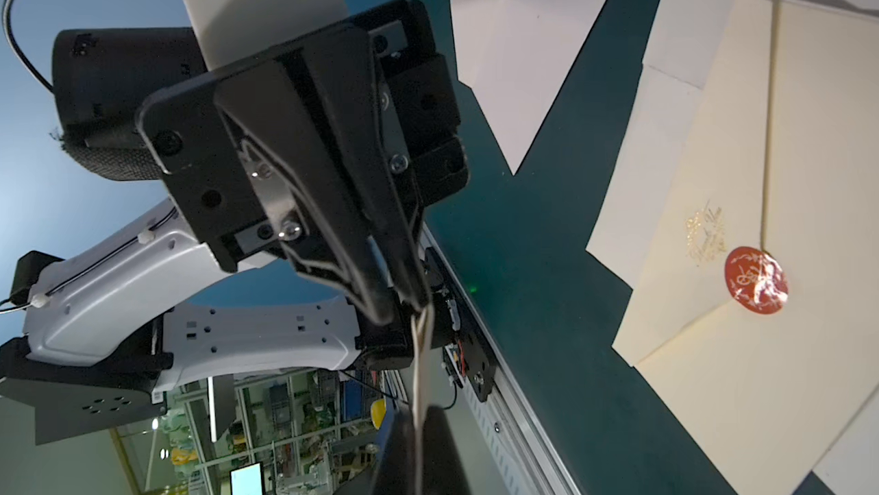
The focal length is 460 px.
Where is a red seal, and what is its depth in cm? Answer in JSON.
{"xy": [753, 273], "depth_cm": 22.0}
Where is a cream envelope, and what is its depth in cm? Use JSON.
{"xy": [877, 136], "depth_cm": 17.1}
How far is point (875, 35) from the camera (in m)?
0.17
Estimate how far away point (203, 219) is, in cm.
16.6
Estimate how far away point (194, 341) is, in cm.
42.6
